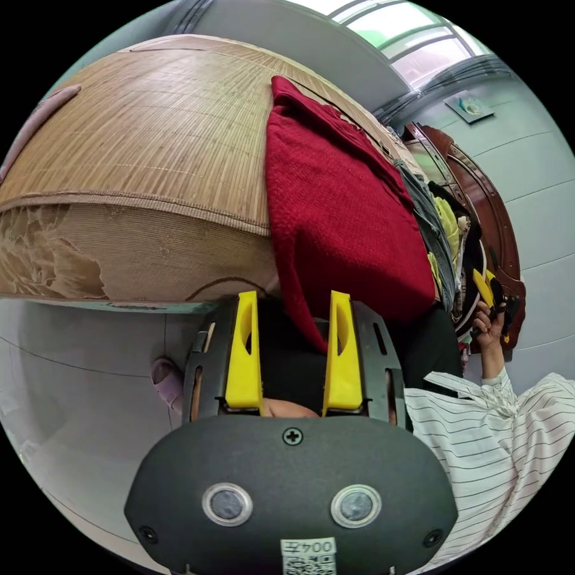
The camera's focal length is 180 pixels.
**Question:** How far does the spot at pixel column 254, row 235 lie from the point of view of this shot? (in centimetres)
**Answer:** 18.2 cm

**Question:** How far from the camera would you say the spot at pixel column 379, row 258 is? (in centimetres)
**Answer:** 29.4 cm

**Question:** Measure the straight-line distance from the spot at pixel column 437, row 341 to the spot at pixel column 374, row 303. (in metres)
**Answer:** 0.367 m

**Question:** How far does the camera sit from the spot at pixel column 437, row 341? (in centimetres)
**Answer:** 45.4 cm

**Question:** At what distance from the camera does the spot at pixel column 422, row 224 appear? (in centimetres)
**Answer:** 61.0 cm

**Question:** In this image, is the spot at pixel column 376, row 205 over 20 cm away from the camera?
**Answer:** yes

